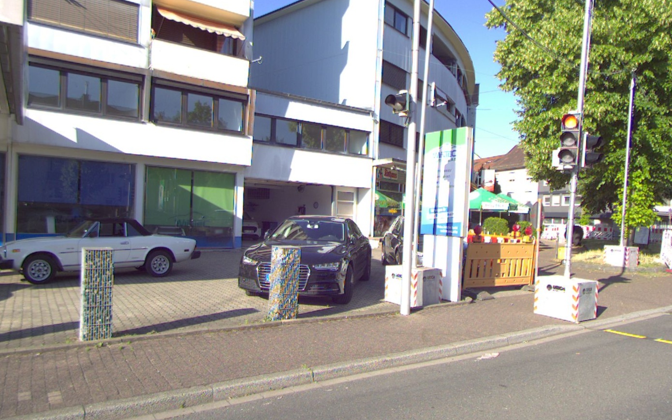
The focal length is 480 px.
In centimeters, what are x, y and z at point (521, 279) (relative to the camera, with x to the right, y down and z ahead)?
(418, 150, 1085)

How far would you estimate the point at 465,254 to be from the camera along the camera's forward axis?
979cm

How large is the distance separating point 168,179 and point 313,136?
9048mm

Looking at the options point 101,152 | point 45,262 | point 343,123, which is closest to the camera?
point 45,262

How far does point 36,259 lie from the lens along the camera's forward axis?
9029 mm

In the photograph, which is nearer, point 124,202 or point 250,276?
point 250,276

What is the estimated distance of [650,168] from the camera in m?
16.8

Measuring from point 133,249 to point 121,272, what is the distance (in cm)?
77

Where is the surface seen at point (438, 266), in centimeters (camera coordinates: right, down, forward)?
(179, 96, 840)

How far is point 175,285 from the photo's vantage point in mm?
8805

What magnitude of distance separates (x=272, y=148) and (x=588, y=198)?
2199cm

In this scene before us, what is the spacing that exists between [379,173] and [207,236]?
28.2 ft

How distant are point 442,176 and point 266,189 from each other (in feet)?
61.2

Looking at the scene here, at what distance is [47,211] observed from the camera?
48.7 ft

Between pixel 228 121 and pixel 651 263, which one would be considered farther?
pixel 228 121

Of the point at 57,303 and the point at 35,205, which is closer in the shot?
the point at 57,303

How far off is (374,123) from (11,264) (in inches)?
624

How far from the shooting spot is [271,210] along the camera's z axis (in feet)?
85.2

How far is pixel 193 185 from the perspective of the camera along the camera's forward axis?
17.3 metres

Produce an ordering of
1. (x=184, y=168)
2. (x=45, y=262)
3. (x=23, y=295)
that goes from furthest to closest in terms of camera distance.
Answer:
(x=184, y=168), (x=45, y=262), (x=23, y=295)

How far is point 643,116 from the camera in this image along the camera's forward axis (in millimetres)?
16385

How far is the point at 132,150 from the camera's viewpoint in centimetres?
1546

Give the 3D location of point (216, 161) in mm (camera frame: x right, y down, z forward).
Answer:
(-4477, -1730, 17679)
